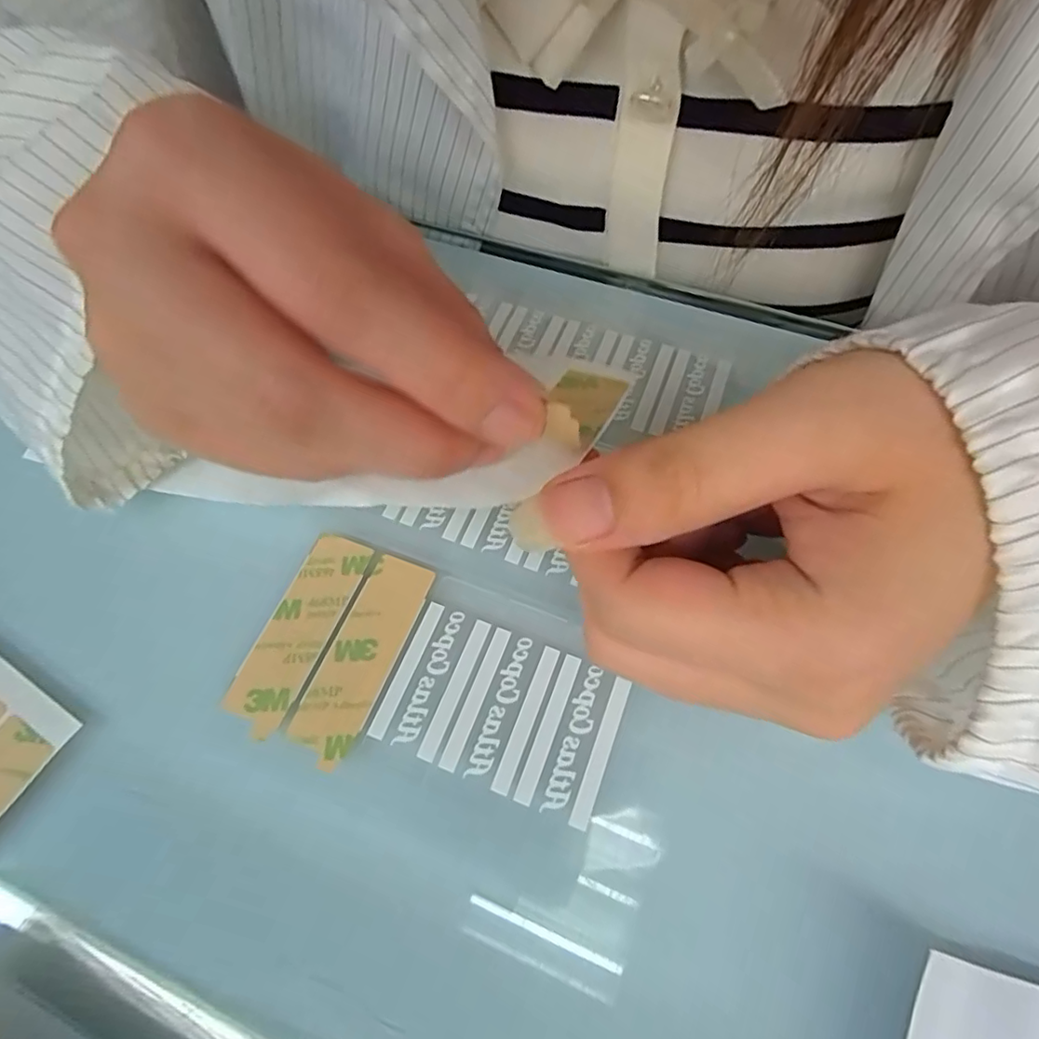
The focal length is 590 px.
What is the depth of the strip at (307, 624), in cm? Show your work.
Opposite edges: (360, 544), (252, 733)
True span ≈ 6.6 cm
Apparent span = √((360 - 252)² + (733 - 544)²) = 218 px
Depth = focal length · true span / apparent span = 590 · 6.6 / 218 = 17.9 cm
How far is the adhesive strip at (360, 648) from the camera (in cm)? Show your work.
Opposite edges: (420, 565), (318, 765)
True span ≈ 6.6 cm
Apparent span = √((420 - 318)² + (765 - 565)²) = 225 px
Depth = focal length · true span / apparent span = 590 · 6.6 / 225 = 17.3 cm
